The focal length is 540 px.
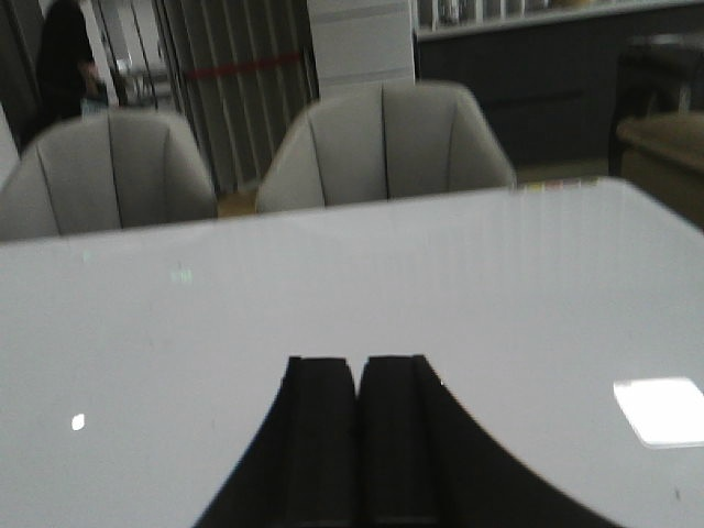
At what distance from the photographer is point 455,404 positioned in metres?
0.095

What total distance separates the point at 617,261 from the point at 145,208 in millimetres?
976

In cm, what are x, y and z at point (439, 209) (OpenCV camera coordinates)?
(14.5, -6.6, 86.1)

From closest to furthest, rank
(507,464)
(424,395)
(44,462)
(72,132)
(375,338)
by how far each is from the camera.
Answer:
(507,464) < (424,395) < (44,462) < (375,338) < (72,132)

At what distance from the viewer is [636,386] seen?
418mm

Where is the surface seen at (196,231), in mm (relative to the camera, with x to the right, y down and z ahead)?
(-253, -33, 903)

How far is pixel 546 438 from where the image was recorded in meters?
0.380

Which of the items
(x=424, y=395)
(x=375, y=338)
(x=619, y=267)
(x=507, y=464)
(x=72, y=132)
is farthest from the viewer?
(x=72, y=132)

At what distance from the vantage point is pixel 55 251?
89.5 cm

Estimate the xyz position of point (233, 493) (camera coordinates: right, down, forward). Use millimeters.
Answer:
(-16, 33, 74)

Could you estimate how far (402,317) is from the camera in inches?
22.05

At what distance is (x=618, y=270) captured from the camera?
1.967 ft

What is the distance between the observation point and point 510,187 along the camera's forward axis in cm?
92.6

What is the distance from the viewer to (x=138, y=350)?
56.1 cm

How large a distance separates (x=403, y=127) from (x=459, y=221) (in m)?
0.331

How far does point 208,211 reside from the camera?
1.122 m

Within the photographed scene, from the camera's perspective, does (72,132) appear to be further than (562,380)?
Yes

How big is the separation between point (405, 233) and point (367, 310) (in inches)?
8.87

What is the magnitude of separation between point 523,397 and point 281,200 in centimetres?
68.4

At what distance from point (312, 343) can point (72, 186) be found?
3.035ft

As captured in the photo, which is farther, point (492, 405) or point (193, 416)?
point (193, 416)

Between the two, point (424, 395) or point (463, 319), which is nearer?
point (424, 395)

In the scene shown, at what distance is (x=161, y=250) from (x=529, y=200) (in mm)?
577
